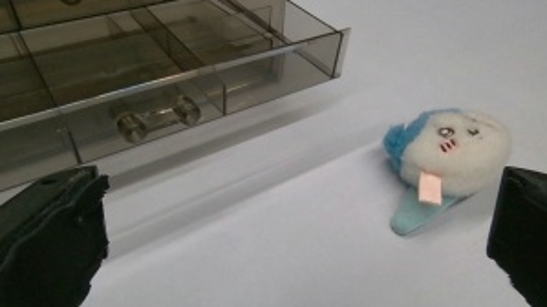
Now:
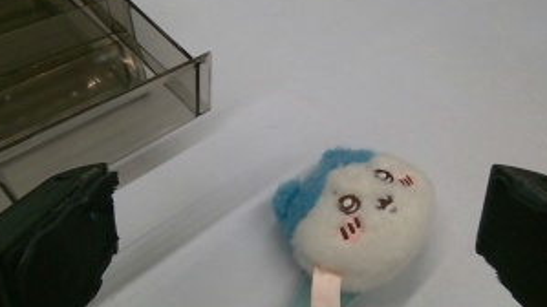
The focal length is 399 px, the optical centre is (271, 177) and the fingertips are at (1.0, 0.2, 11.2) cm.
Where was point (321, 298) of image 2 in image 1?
[426, 189]
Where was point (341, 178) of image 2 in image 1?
[439, 117]
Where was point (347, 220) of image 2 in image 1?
[445, 140]
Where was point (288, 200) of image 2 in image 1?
[397, 134]
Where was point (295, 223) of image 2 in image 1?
[404, 146]
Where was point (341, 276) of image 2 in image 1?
[441, 178]
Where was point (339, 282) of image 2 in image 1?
[439, 182]
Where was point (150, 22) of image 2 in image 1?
[301, 9]
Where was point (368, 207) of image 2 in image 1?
[460, 134]
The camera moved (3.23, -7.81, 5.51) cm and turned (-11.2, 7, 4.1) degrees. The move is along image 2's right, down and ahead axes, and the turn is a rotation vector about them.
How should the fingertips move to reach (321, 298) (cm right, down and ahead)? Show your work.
Match in image 1: (426, 189)
Lens distortion: small
Without the rotation = (426, 189) rotated by (11.2, -7, -4.1) degrees = (372, 102)
Shift in y = 102 − 298 = -196 px
Pixels from centre = 102 − 177 = -75 px
Depth = (focal length × move down − pixels from centre × move ahead) / shift = (399 × (-7.81) − (-75) × 5.51) / (-196) = (-3116.19 − (-413.25)) / (-196) = -2702.94 / (-196) = 13.8 cm
Right of the camera = (x − centre x) × depth / focal length = (321 − 271) × 13.8 / 399 = 1.7 cm
Down from the camera = (y − centre y) × depth / focal length = (298 − 177) × 13.8 / 399 = 4.2 cm
Offset = (right, down, depth) − fingertips = (1.7, 4.2, 13.8) − (1.0, 0.2, 11.2) = (0.7, 4.0, 2.6) cm
Between the fingers? no
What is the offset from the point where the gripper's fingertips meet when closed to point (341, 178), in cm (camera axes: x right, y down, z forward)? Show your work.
Match in image 1: (439, 117)
Lens distortion: small
Without the rotation = (439, 117) rotated by (11.2, -7, -4.1) degrees = (384, 28)
Shift in y = 28 − 178 = -150 px
Pixels from centre = 28 − 177 = -149 px
Depth = (focal length × move down − pixels from centre × move ahead) / shift = (399 × (-7.81) − (-149) × 5.51) / (-150) = (-3116.19 − (-820.99)) / (-150) = -2295.2 / (-150) = 15.3 cm
Right of the camera = (x − centre x) × depth / focal length = (341 − 271) × 15.3 / 399 = 2.7 cm
Down from the camera = (y − centre y) × depth / focal length = (178 − 177) × 15.3 / 399 = 0.0 cm
Offset = (right, down, depth) − fingertips = (2.7, 0.0, 15.3) − (1.0, 0.2, 11.2) = (1.7, -0.2, 4.1) cm
Between the fingers? no
